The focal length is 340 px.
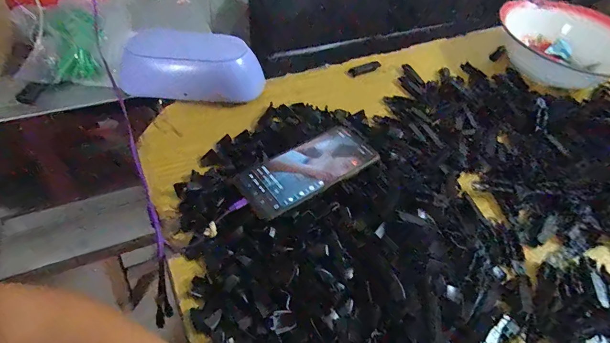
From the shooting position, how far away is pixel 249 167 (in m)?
0.413

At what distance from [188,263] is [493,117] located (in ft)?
1.599

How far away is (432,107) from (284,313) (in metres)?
0.402

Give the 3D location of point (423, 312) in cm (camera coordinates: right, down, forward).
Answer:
(10.9, 13.0, 31.6)

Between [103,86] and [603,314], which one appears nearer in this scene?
[603,314]

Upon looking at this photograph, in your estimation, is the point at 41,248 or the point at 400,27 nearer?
the point at 41,248

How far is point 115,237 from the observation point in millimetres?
724

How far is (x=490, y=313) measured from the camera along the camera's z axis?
0.335 meters

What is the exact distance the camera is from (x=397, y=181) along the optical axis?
40.1 centimetres

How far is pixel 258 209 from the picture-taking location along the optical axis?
369mm

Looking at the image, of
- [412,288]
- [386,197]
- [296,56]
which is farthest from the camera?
[296,56]

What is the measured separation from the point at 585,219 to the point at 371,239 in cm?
28.9

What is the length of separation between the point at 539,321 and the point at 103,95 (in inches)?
24.37

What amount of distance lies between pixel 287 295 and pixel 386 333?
95 millimetres

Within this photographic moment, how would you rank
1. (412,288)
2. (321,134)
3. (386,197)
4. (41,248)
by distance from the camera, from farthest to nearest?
(41,248) > (321,134) > (386,197) > (412,288)

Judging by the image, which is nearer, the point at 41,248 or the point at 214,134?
the point at 214,134

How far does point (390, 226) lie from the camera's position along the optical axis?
0.364 meters

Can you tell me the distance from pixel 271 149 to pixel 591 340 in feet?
1.263

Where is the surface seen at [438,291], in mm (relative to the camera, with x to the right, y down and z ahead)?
(128, 115, 328)

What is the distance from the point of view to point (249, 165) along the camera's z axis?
1.374 ft

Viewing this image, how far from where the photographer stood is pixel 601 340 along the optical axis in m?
0.333

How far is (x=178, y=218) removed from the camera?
15.41 inches

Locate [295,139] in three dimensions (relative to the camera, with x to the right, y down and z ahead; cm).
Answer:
(-1.3, -4.1, 44.4)
